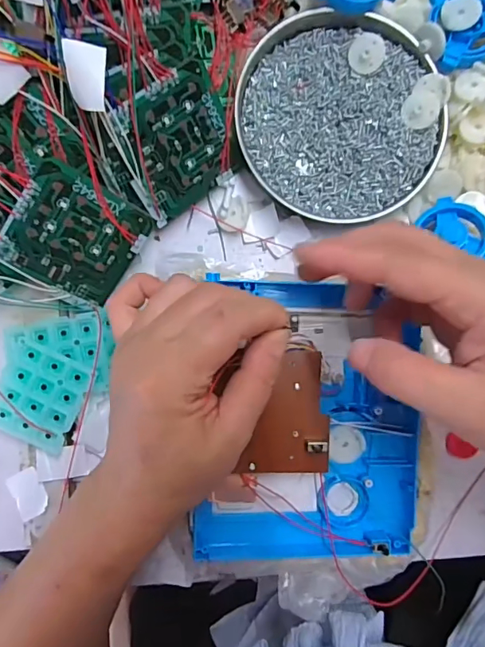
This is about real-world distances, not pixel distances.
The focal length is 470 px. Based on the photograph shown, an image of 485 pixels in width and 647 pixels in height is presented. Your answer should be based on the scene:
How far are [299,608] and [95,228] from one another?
259 mm

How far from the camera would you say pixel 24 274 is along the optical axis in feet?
0.923

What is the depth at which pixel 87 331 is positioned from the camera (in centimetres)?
29.9

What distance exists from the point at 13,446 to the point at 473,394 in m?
0.265

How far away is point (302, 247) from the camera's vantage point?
0.221 meters

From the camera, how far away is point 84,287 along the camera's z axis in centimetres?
29.9

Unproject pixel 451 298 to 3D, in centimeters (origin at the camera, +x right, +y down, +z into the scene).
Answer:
(8.3, -0.9, 18.9)

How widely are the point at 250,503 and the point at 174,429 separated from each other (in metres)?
0.109

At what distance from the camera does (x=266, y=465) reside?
10.88 inches

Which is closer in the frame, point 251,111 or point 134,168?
point 134,168

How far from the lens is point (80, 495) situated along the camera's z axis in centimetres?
24.3

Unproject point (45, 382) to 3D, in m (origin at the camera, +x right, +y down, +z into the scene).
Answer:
(-0.119, 0.036, 0.284)

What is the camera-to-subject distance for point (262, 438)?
277mm

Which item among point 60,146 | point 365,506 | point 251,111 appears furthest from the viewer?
point 251,111

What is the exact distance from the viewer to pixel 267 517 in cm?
28.7

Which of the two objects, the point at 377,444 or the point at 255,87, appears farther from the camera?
the point at 255,87

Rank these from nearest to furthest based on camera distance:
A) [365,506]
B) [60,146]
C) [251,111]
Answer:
[60,146] < [365,506] < [251,111]

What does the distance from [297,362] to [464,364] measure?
0.332 feet

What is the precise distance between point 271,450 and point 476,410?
0.411ft

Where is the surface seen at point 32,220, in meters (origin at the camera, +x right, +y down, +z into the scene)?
(-0.119, -0.058, 0.269)

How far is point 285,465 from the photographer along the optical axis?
0.908 ft

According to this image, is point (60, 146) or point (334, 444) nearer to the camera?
point (60, 146)

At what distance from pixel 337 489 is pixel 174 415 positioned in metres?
0.142
